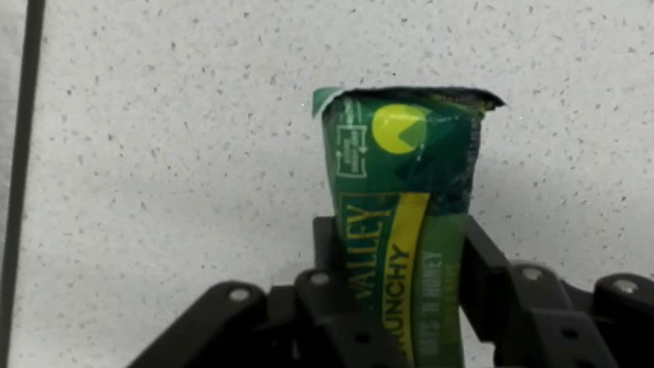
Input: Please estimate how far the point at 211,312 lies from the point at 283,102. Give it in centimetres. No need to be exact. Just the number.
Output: 16
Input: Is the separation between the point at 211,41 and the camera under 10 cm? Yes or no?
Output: No.
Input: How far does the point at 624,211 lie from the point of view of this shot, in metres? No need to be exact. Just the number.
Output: 0.28
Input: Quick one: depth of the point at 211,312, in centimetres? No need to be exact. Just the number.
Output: 11
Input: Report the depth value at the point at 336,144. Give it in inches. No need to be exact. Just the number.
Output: 5
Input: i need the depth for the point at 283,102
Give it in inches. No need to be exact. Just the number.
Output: 10
